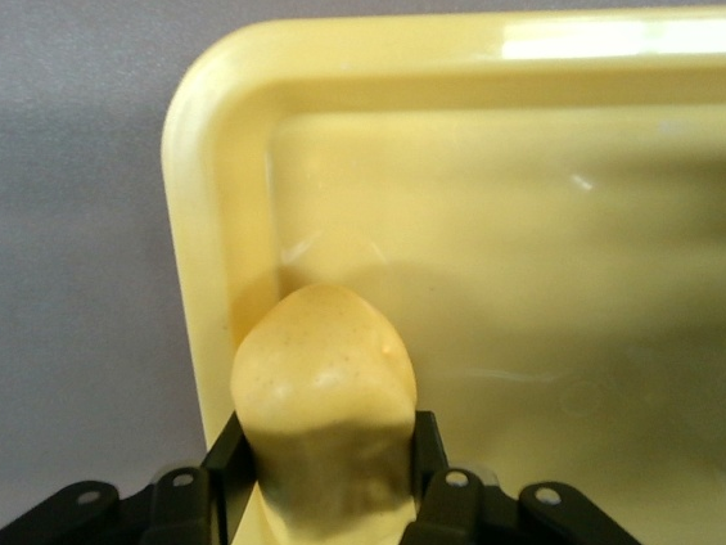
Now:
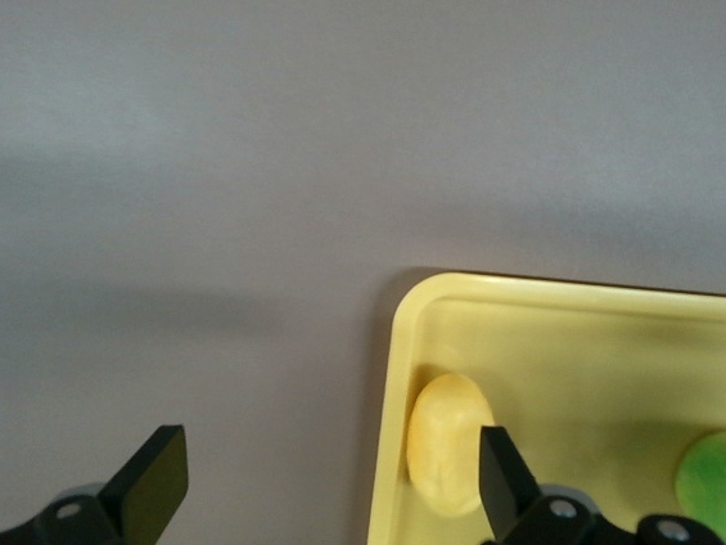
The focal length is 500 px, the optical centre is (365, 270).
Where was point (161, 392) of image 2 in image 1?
out of view
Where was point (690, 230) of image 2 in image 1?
out of view
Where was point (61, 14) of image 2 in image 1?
out of view
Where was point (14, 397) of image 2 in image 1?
out of view
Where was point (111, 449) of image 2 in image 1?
out of view
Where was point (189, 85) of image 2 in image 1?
out of view
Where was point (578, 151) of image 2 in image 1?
out of view
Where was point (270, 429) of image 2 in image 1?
[53, 402]
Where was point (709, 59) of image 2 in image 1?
out of view
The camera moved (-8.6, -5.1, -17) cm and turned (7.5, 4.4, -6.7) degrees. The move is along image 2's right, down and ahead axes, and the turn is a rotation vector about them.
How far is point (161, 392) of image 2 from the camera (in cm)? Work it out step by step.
Same point in image 1: out of view, so can't triangulate
Depth ~ 35.4 cm
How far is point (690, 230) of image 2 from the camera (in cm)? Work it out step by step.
Same point in image 1: out of view, so can't triangulate
Depth ~ 33.5 cm
